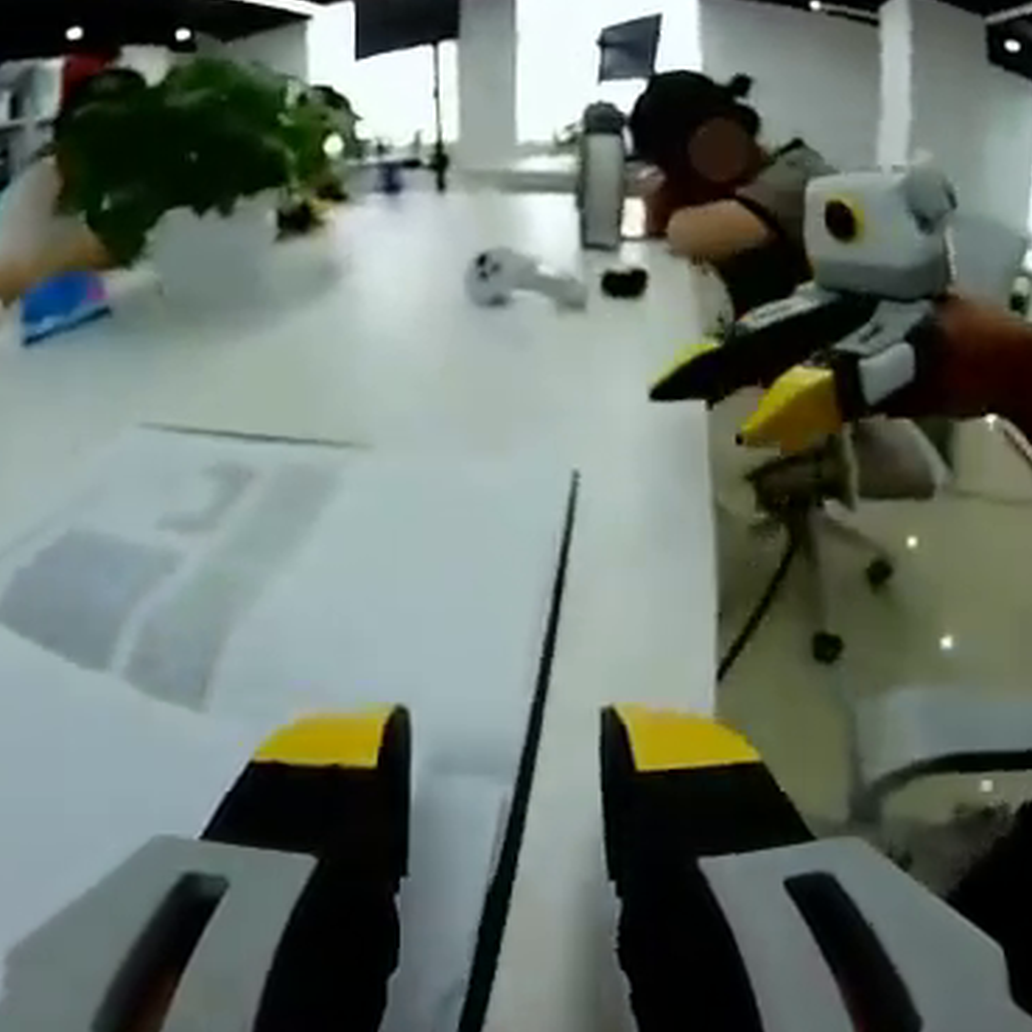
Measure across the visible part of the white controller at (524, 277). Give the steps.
True size ≈ 11.7 cm
Edge pixels: (468, 275), (583, 281)
Size in pixels = √((583 − 468)² + (281 − 275)²) = 115 px
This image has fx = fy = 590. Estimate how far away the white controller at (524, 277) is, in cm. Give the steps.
Distance from the camera = focal length × true size / size in pixels = 590 × 11.7 / 115 = 60.0 cm
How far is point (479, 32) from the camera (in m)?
4.25
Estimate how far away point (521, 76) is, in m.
4.35
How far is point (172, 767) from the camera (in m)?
0.15
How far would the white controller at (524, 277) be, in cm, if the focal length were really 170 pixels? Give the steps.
Distance from the camera = focal length × true size / size in pixels = 170 × 11.7 / 115 = 17.3 cm
